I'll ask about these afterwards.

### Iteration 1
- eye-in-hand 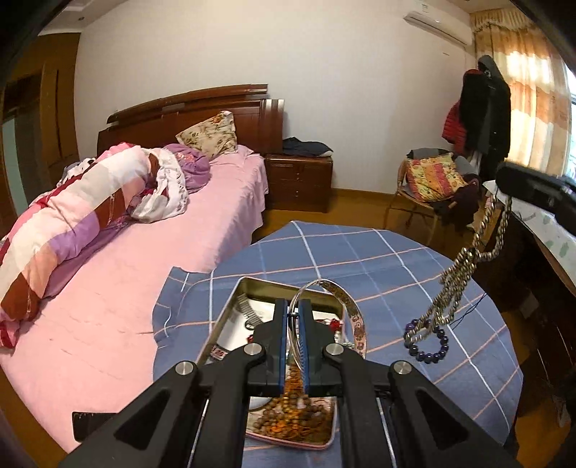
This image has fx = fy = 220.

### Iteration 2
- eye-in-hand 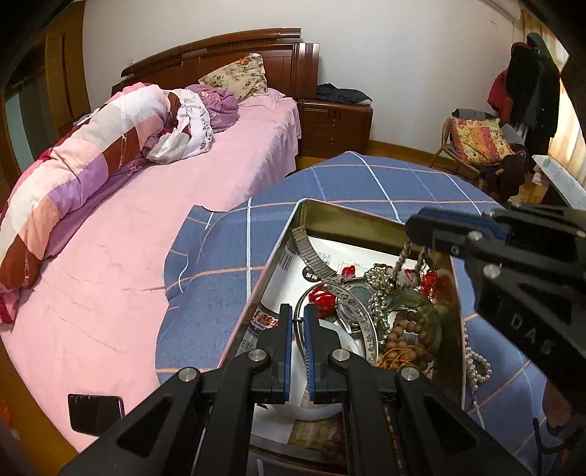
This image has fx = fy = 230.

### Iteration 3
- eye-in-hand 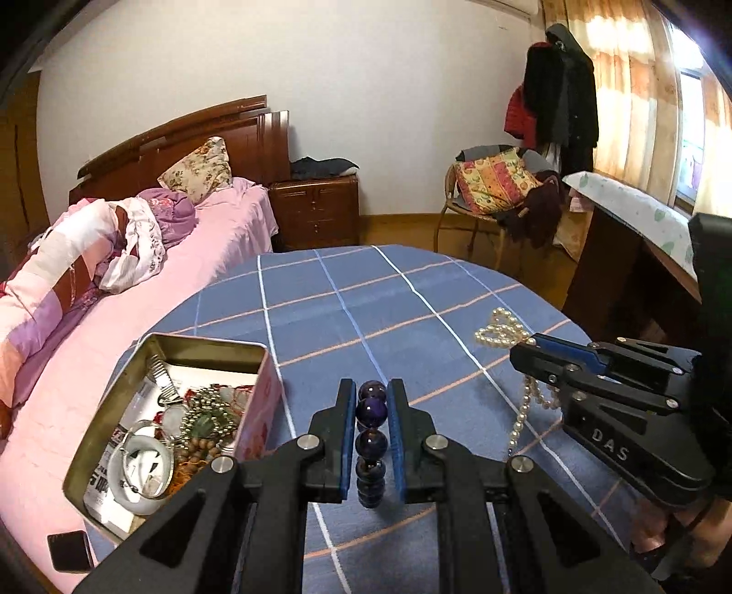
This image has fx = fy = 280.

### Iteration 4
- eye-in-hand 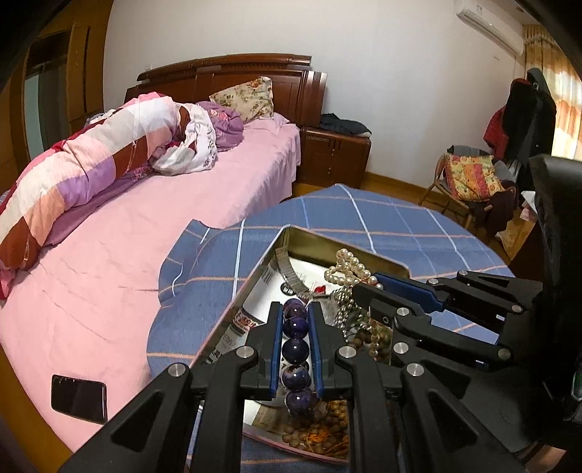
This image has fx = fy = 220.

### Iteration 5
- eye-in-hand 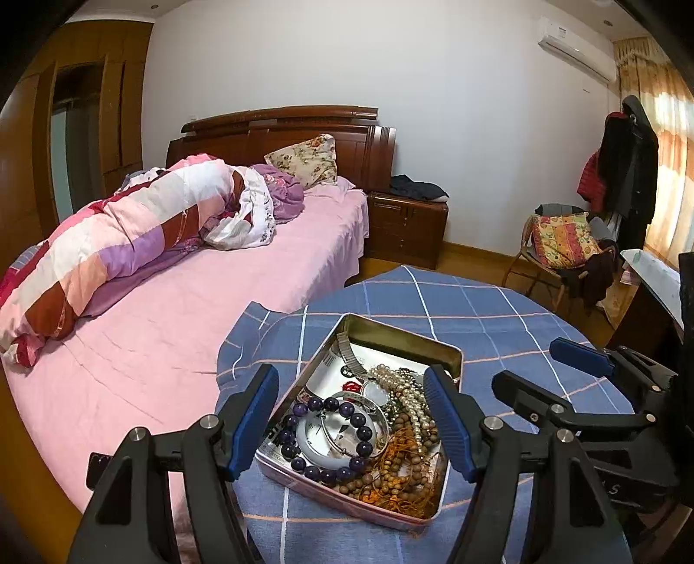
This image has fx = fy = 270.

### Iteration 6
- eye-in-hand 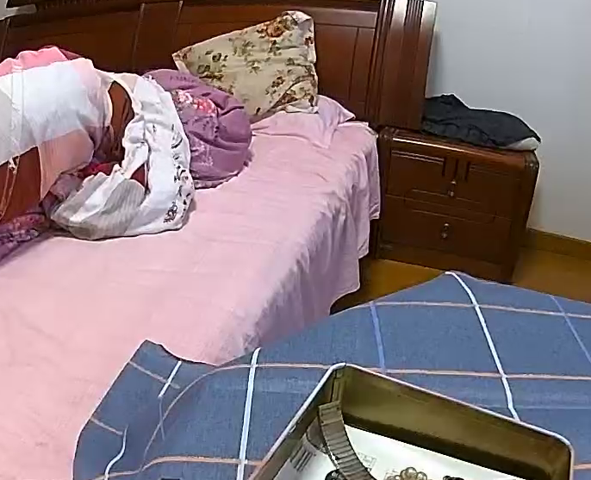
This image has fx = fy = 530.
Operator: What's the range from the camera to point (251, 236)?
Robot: 94.1 cm
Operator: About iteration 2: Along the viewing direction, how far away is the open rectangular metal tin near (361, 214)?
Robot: 19.7 cm
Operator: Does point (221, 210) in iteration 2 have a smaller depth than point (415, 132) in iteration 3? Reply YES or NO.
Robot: YES
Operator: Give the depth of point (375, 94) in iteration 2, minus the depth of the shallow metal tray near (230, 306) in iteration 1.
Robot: 120.1 cm
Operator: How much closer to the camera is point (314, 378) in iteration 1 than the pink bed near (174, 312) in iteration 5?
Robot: 49.4 cm
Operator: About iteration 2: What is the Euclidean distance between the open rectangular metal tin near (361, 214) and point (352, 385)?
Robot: 16.1 cm
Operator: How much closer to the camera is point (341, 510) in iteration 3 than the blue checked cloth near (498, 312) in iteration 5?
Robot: 25.5 cm
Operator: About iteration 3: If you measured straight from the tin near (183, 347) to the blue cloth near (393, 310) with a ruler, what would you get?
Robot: 23.3 cm
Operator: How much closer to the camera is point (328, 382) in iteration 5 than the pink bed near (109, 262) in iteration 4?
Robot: 11.2 cm
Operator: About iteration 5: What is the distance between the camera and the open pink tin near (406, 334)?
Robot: 30.2 cm
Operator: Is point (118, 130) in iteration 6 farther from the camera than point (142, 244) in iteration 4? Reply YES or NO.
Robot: YES
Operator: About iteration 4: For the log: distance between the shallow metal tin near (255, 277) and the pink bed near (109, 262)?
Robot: 44.0 cm
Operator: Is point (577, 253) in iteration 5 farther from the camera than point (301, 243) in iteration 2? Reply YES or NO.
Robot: YES
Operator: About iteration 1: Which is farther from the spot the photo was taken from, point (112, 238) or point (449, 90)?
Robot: point (449, 90)
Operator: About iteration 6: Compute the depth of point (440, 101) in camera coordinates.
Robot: 193.5 cm
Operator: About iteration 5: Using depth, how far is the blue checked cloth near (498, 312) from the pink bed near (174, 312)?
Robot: 71.1 cm
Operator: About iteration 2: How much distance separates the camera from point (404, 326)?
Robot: 14.1 cm
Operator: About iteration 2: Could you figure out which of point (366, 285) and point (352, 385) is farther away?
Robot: point (366, 285)
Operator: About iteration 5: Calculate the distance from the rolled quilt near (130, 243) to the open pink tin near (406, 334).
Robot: 78.4 cm
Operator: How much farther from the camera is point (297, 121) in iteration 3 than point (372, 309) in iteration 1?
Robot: 120.6 cm
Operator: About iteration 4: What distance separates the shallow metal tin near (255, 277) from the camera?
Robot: 19.7 cm
